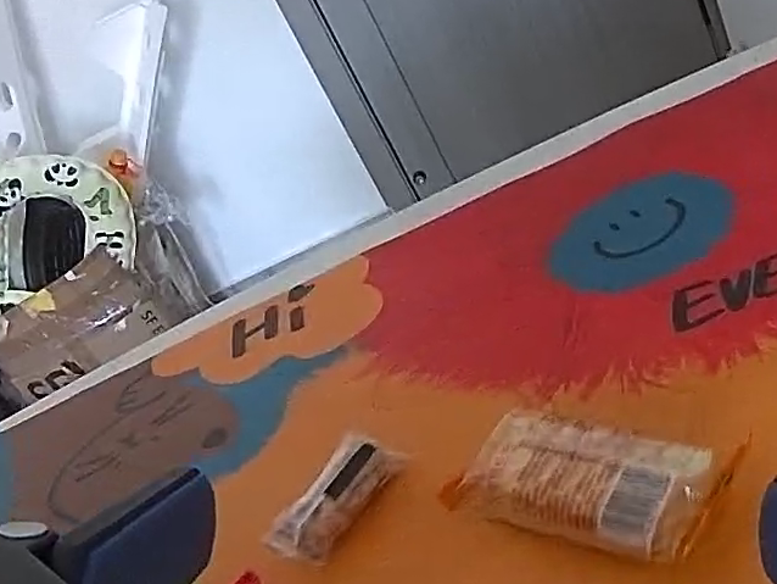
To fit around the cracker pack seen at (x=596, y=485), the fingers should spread 4 centimetres.
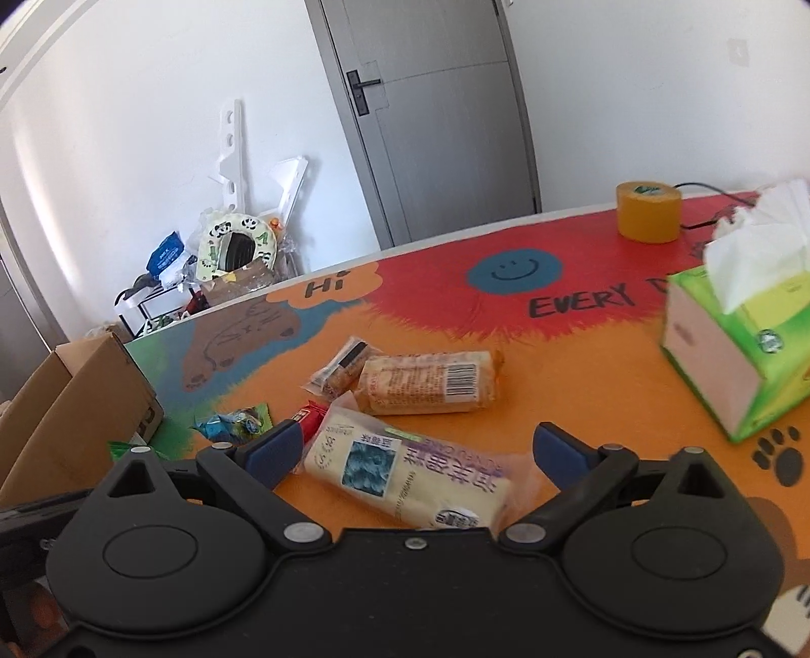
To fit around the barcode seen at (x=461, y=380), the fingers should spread 2 centimetres.
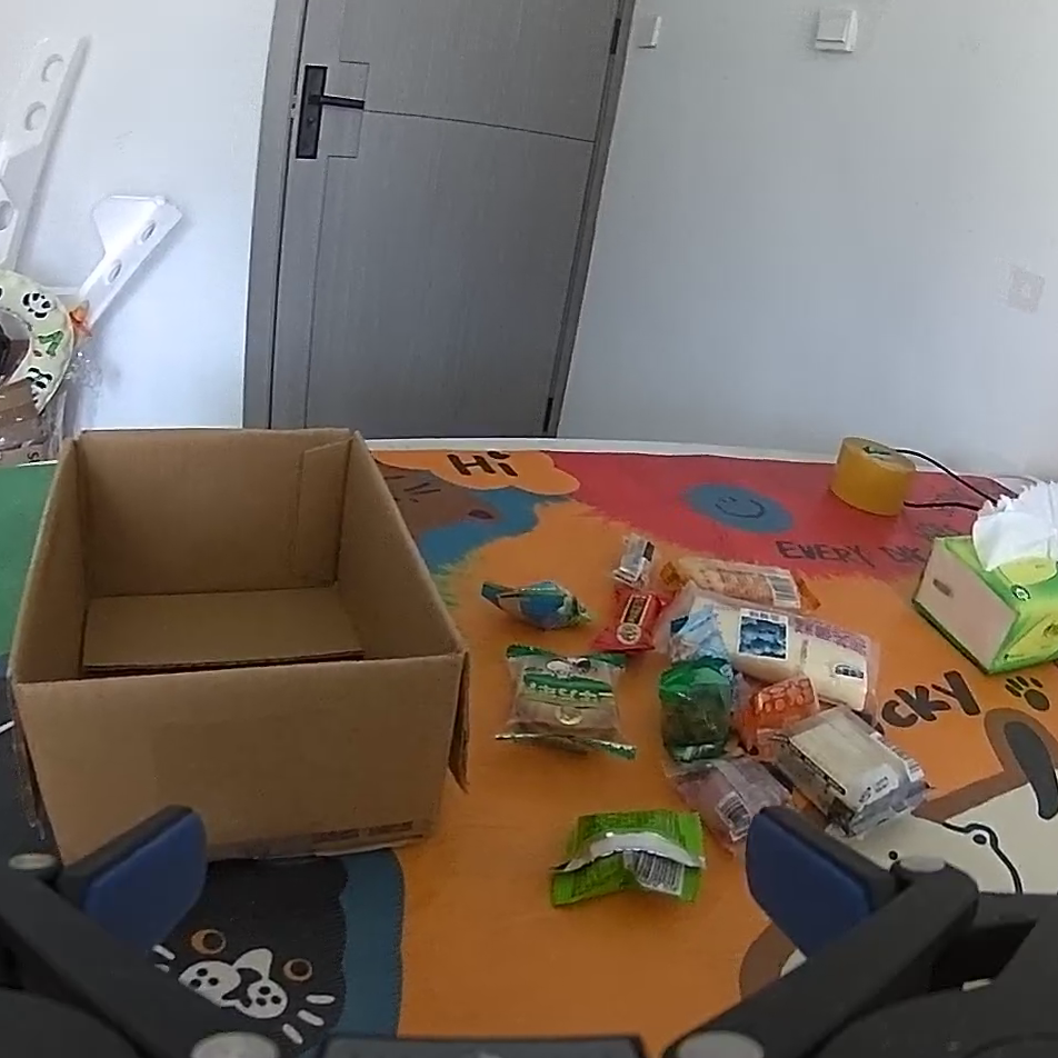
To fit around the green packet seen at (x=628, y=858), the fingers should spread 3 centimetres.
